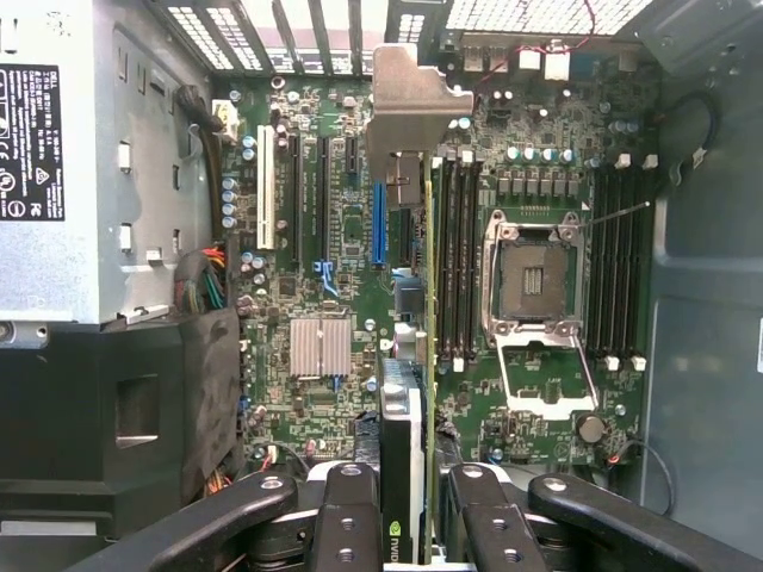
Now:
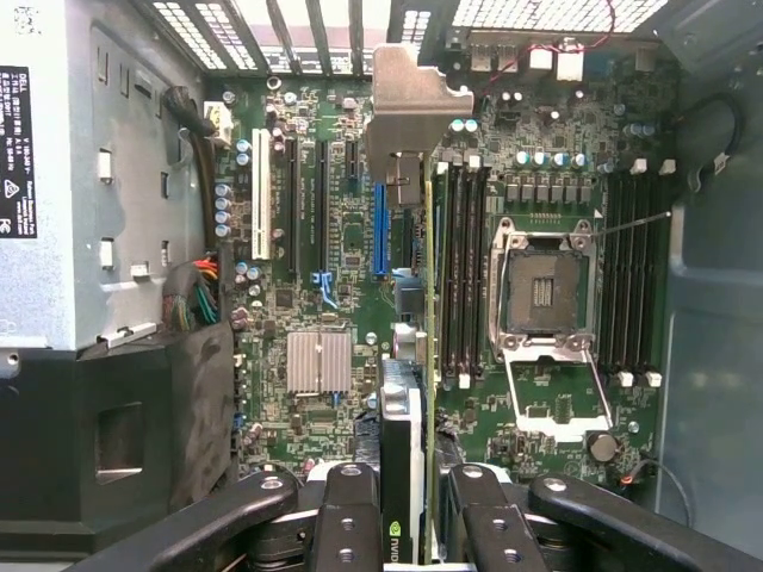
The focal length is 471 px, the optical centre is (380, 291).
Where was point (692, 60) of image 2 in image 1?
[670, 61]
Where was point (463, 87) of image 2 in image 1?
[456, 87]
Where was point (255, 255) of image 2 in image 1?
[260, 245]
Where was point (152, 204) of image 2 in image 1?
[164, 194]
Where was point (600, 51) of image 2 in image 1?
[585, 53]
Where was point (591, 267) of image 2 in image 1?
[579, 257]
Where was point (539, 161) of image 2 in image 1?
[529, 156]
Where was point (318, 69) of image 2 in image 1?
[320, 70]
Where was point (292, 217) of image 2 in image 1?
[295, 209]
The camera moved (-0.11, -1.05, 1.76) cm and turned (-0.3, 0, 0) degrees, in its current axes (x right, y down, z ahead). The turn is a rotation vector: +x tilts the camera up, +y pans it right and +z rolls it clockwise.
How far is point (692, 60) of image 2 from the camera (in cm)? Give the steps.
Same point in image 1: (670, 61)
Lens distortion: small
With the camera's turn undone = (670, 61) rotated by (0.3, 0, 0) degrees = (671, 58)
Parallax in x = 671 - 692 = -21 px
Pixels from centre = 671 - 380 = 291 px
Depth = (focal length · move right - pixels from centre · move ahead) / parallax = (471 · (-0.11) - 291 · 1.76) / (-21) = (-51.81 - 512.16) / (-21) = -563.97 / (-21) = 26.9 cm
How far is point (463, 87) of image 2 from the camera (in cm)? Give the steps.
Same point in image 1: (456, 87)
Lens distortion: small
With the camera's turn undone = (456, 87) rotated by (0.3, 0, 0) degrees = (456, 84)
Parallax in x = 456 - 463 = -7 px, too small to triangulate
Estimated depth ≈ 31.3 cm
